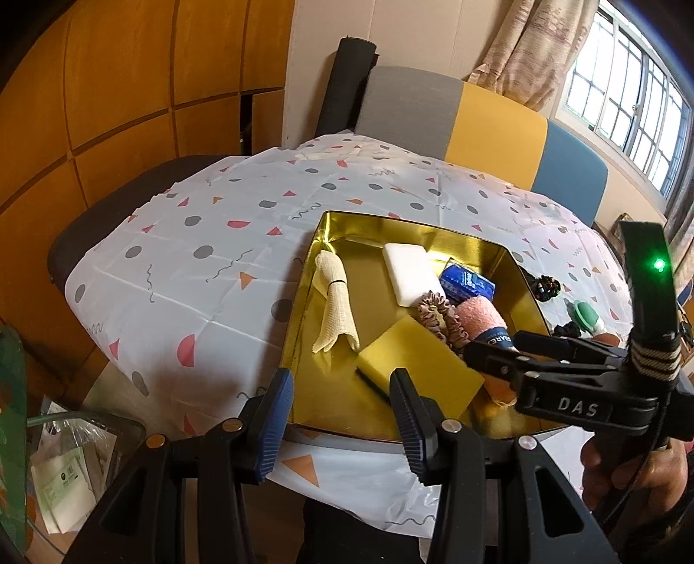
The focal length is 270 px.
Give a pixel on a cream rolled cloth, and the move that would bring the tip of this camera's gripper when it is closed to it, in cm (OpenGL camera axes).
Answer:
(336, 300), offset (-0.4, 3.8, -11.5)

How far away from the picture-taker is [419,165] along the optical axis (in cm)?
67.5

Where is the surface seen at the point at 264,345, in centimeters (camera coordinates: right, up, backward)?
(-7.5, -4.1, -25.2)

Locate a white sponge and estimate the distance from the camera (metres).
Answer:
[412, 271], 0.309 metres

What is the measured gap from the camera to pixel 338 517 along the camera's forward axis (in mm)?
202

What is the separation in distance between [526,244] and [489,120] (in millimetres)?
631

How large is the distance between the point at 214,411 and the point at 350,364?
5.29 inches

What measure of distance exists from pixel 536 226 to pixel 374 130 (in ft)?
2.36

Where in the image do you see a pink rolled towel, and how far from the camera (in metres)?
(479,319), 0.251 metres

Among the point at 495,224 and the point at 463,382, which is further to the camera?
the point at 495,224

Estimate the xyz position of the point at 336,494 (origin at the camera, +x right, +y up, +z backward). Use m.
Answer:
(-0.004, -0.158, -0.178)

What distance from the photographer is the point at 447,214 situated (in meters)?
0.49

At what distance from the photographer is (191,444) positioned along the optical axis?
6.8cm

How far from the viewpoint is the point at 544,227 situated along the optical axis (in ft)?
1.93

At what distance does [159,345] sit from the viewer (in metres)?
0.23

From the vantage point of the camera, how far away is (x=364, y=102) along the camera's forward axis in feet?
2.84

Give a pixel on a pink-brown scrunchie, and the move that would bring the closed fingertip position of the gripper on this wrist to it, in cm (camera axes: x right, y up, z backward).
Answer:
(438, 313), offset (10.7, 2.4, -14.7)

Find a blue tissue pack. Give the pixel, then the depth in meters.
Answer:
(466, 282), 0.300 meters

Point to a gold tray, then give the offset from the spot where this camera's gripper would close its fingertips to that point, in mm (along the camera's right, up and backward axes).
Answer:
[309,267], offset (-33, 72, -143)

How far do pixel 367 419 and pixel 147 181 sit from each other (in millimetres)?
732

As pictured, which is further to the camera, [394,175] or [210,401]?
[394,175]

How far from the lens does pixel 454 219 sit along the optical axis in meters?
0.48

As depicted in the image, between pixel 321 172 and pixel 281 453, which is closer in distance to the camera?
pixel 281 453
